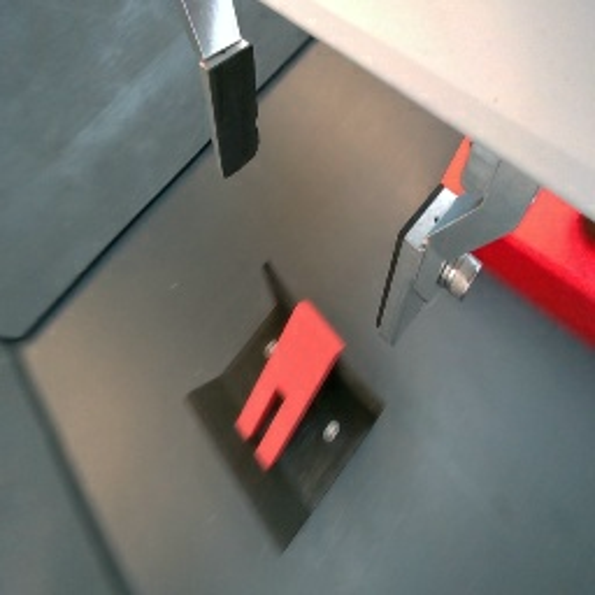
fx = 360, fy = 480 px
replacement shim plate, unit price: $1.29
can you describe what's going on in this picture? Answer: a gripper with two metal fingers is held over a dark grey surface. below it, a flat red piece with a slot cut in one end sits at an angle in a dark recess with a couple of screws in it. there's another bright red thing at the right edge and a pale panel across the top right corner.
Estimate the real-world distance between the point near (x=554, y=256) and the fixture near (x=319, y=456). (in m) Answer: 0.222 m
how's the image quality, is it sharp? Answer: it's a bit soft and low-res, but the main things are still easy to make out.
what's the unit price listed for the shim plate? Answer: it's listed at $1.29 each.
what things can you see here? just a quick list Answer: gripper fingers, slotted red piece, dark recess, screws, grey surface, red object, pale panel
